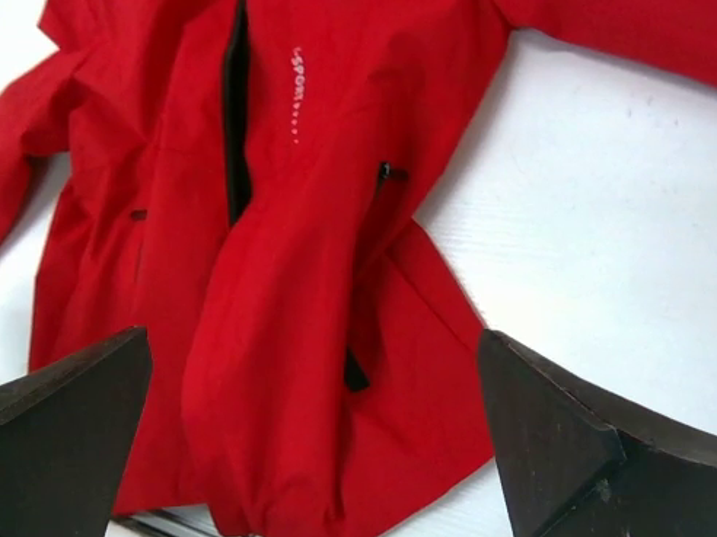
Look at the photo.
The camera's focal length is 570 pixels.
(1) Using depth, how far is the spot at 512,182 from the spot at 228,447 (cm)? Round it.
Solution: 27 cm
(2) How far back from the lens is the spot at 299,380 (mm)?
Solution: 381 mm
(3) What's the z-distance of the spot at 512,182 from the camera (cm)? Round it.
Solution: 40 cm
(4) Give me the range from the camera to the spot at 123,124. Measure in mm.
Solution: 516 mm
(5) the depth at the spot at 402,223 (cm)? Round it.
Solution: 40 cm
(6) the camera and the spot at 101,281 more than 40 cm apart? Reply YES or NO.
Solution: YES
